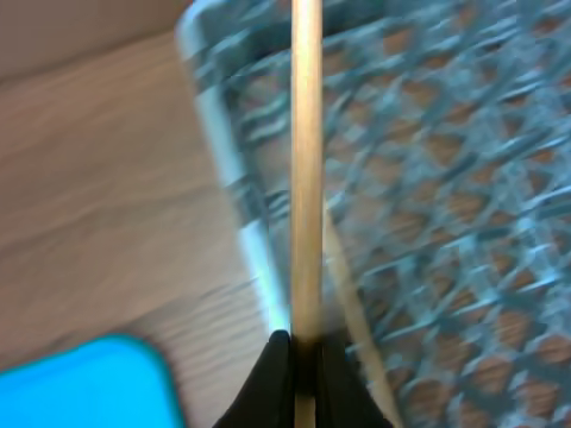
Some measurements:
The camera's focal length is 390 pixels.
Q1. Give me the depth of the point at (110, 124). A rough figure will do.
A1. 379 millimeters

Q2. Give the depth of the point at (202, 346) relative to the camera. A rough figure will do.
A2. 337 millimeters

Q3. What depth does the camera see the point at (443, 327) at? A rough figure will do.
A3. 309 millimeters

